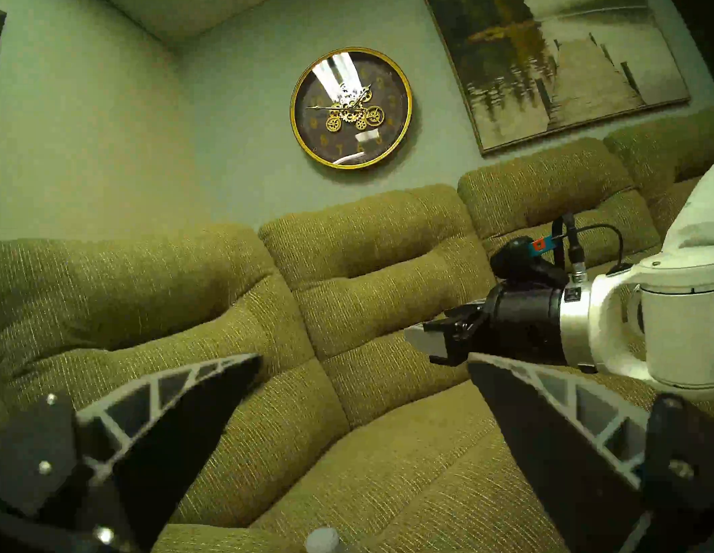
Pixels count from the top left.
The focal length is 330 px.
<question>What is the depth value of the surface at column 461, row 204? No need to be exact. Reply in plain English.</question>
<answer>Seen from the camera, the surface at column 461, row 204 lies at a depth of 1.1 metres.</answer>
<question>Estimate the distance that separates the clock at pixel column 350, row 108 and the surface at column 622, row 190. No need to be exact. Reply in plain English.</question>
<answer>Between the clock at pixel column 350, row 108 and the surface at column 622, row 190, the distance is 1.2 metres.</answer>
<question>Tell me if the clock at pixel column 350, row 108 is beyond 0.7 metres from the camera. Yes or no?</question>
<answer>yes</answer>
